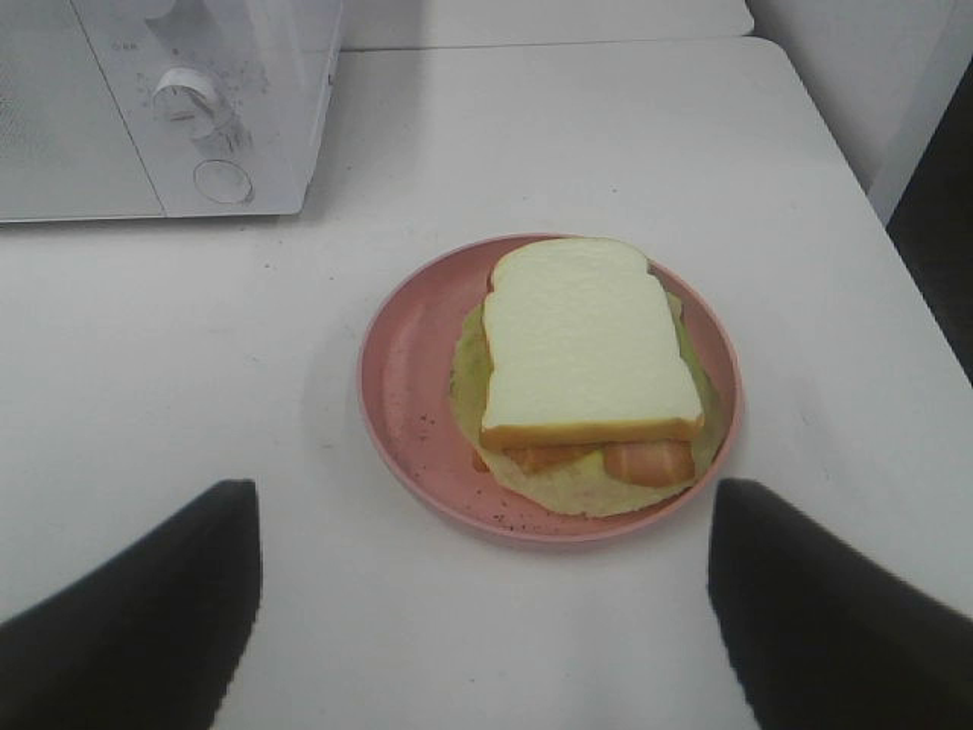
(1) If the sandwich and the round button at [221, 181] got mixed up and traded places, where would the sandwich sit relative to the round button at [221, 181] afterward, right or left? Format: JSON
Solution: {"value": "left"}
(2) Is the statement 'the sandwich is to the left of the gripper, as the camera sees it' false or true? Format: JSON
Solution: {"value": "false"}
